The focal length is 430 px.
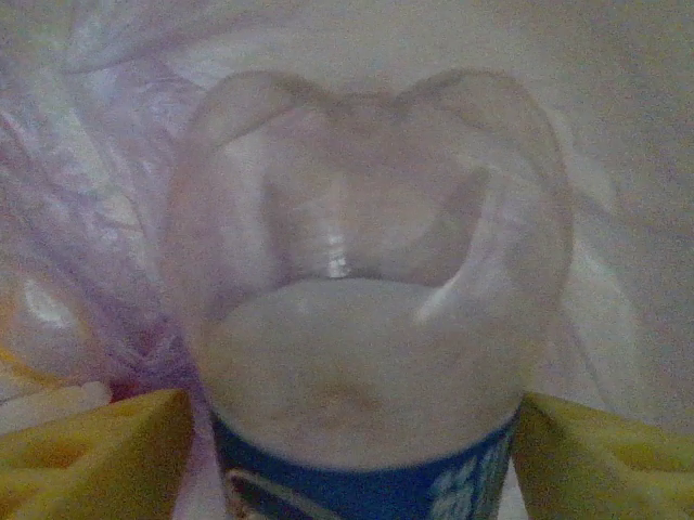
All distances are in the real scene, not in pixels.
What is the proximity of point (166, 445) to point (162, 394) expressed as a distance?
0.034 ft

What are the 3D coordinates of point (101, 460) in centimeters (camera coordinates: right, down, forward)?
(-3.7, 3.1, 6.5)

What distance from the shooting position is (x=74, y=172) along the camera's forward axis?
0.11 metres

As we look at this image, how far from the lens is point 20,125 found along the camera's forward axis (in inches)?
4.12

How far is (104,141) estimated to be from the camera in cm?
11.0

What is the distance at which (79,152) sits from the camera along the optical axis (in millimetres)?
109

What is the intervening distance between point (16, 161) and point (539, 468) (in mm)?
141

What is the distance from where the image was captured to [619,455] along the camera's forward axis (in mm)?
67

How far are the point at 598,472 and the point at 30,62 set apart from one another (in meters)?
0.14

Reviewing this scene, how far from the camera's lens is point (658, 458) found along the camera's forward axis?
0.233 ft

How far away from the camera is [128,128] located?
110mm

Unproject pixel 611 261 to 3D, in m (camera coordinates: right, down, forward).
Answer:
(0.074, 0.000, 0.118)

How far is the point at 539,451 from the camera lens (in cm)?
8.5

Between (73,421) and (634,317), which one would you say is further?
(634,317)

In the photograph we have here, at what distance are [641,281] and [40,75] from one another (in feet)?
0.54

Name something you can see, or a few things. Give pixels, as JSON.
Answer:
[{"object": "blue-labelled plastic bottle", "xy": [363, 358]}]

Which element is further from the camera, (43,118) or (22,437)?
(43,118)
